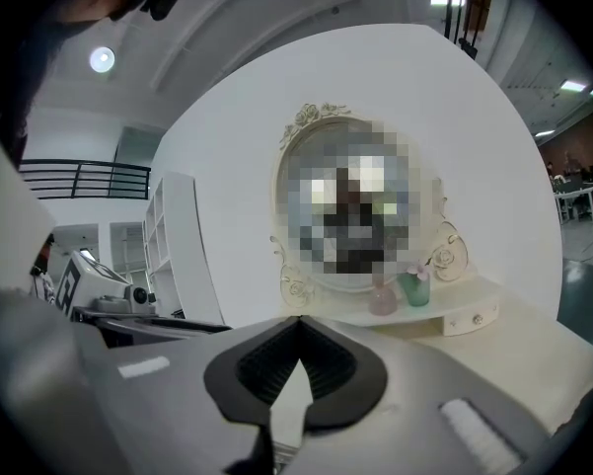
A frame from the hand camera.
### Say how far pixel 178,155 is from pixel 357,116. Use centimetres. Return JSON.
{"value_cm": 176.9}

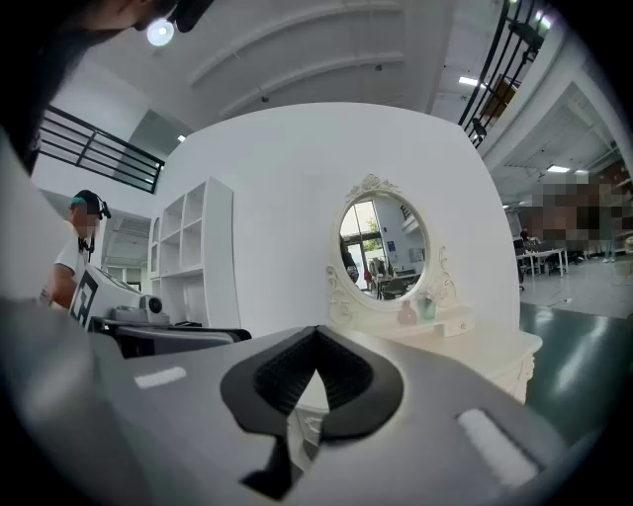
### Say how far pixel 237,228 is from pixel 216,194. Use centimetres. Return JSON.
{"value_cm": 29.4}

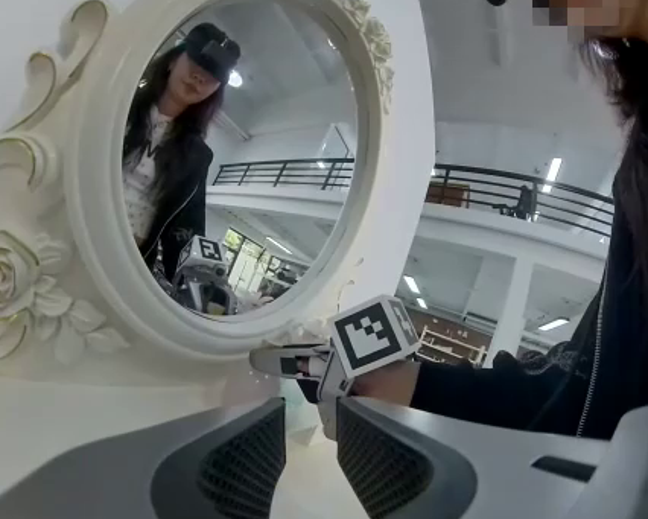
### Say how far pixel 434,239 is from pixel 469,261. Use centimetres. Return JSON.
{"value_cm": 65.9}

